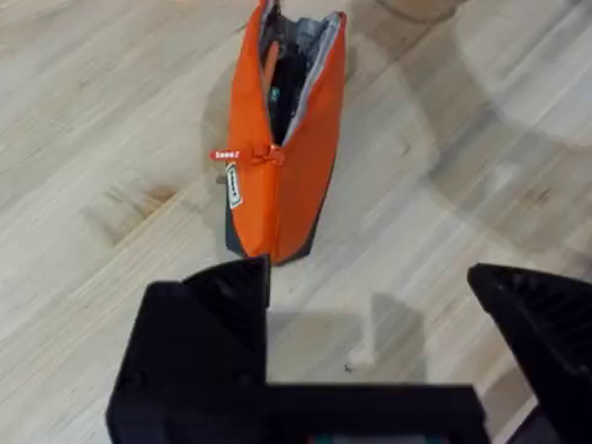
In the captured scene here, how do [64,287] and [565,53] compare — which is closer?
[64,287]

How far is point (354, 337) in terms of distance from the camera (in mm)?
401

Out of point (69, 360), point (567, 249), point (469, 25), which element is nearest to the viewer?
point (69, 360)

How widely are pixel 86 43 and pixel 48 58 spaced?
0.131 ft

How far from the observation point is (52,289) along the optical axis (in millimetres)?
380

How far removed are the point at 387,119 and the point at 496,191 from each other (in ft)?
0.420

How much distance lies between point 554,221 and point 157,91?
0.410 meters

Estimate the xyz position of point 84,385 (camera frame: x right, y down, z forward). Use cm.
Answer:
(-17.6, 13.6, 36.3)

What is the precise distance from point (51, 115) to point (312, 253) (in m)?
0.284

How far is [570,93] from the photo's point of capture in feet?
1.619

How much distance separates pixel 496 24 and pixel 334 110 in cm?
24.5

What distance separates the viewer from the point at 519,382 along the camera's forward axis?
408 mm

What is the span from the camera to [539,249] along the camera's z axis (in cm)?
44.3

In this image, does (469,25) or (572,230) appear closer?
(572,230)

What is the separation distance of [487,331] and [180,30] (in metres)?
0.419

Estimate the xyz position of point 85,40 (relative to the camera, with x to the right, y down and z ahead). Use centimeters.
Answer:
(-21.3, -18.4, 44.6)

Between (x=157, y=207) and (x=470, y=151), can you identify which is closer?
(x=157, y=207)

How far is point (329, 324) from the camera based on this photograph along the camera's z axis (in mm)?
401

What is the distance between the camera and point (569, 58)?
0.505m

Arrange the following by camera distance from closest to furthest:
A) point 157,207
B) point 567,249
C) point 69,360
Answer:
point 69,360 < point 157,207 < point 567,249

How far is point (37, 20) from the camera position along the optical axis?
1.462ft

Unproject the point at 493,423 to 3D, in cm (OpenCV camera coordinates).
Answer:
(17.1, 17.5, 39.7)

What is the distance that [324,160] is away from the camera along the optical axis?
389mm
